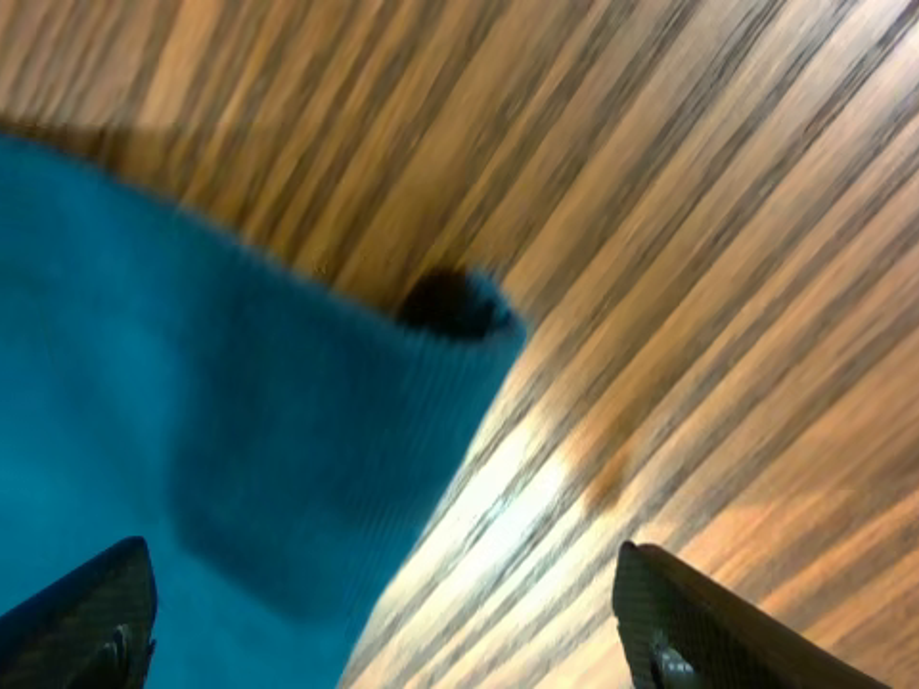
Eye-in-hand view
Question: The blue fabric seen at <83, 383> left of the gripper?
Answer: Yes

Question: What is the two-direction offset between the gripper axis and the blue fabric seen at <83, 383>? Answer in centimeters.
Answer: left 4.7, then up 2.7

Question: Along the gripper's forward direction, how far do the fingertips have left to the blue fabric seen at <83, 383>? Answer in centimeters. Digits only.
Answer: 1.0

